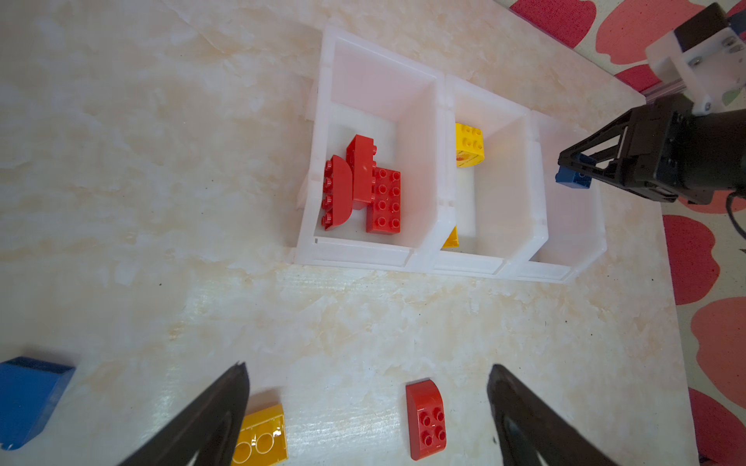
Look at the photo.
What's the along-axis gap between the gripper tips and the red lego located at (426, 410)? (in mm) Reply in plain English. Measured along the approach axis, the fingertips are short of the red lego located at (426, 410) by 94 mm.
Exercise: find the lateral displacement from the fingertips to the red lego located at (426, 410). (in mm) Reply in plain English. To be in line with the red lego located at (426, 410), the fingertips should slide 59 mm to the right.
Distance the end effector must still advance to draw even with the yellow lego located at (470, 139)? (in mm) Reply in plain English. In the gripper's forward direction, the gap from the tips to the yellow lego located at (470, 139) measures 255 mm.
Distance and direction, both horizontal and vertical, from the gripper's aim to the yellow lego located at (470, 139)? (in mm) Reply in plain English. The alignment correction needed for the yellow lego located at (470, 139) in the gripper frame is 124 mm to the right and 37 mm up.
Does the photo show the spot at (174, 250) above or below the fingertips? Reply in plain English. The spot at (174, 250) appears above the fingertips in the photo.
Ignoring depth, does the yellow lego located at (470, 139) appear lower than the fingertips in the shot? No.
